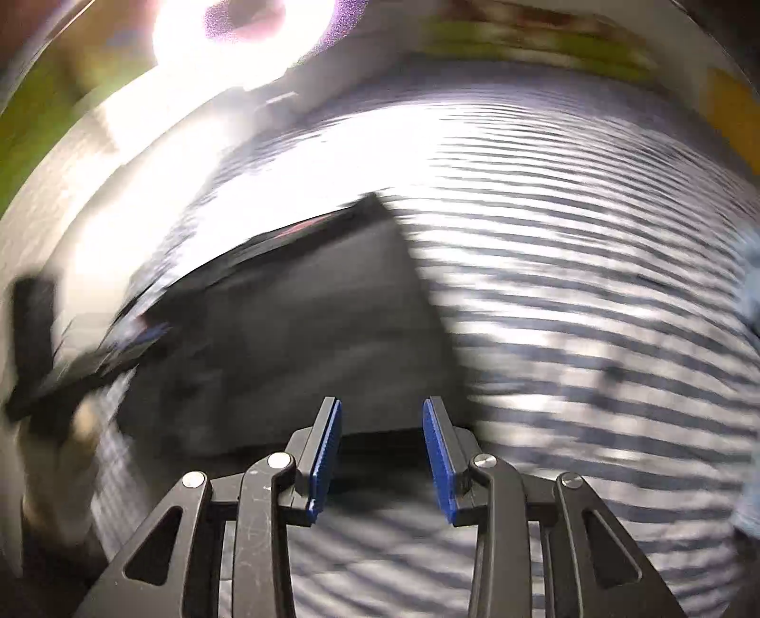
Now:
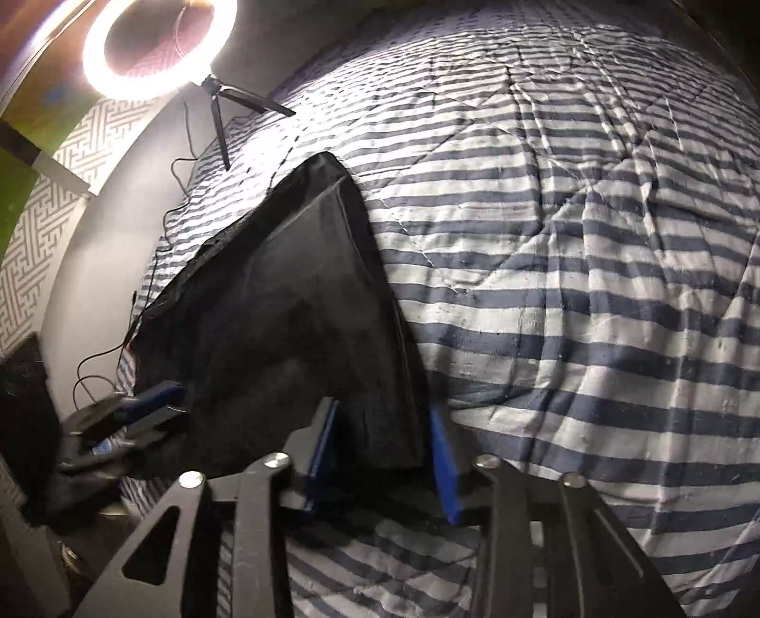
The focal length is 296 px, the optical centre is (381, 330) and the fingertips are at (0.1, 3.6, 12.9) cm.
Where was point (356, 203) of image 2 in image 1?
[400, 242]
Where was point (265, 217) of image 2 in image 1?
[318, 234]
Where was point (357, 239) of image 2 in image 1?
[402, 270]
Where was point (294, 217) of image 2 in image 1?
[345, 240]
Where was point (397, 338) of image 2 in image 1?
[435, 346]
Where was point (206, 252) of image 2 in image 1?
[253, 245]
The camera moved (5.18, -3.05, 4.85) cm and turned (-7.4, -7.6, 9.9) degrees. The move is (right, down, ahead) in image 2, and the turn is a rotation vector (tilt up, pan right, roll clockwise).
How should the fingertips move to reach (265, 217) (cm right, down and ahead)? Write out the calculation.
In image 1: (318, 234)
Lens distortion: too large to triangulate
Estimated depth ≈ 21.6 cm
Right of the camera ≈ -9.4 cm
Down from the camera ≈ -9.2 cm
From the fingertips = (right, down, depth) - fingertips = (-9.4, -9.2, 21.6) - (0.1, 3.6, 12.9) = (-9.5, -12.8, 8.7) cm
Would closing now pinch that exact spot? no
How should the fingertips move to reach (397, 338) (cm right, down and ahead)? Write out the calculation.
In image 1: (435, 346)
Lens distortion: small
With the camera's turn undone = (435, 346) rotated by (7.4, 7.6, -9.9) degrees = (476, 294)
Shift in x = 476 - 397 = 79 px
Pixels from centre = 476 - 381 = 95 px
Depth = (focal length * move right - pixels from centre * move ahead) / shift = (296 * 5.18 - 95 * 4.85) / 79 = (1533.28 - 460.75) / 79 = 1072.53 / 79 = 13.6 cm
Right of the camera = (x - centre x) * depth / focal length = (397 - 381) * 13.6 / 296 = 0.7 cm
Down from the camera = (y - centre y) * depth / focal length = (338 - 330) * 13.6 / 296 = 0.4 cm
From the fingertips = (right, down, depth) - fingertips = (0.7, 0.4, 13.6) - (0.1, 3.6, 12.9) = (0.6, -3.2, 0.7) cm
Would closing now pinch that exact spot? no
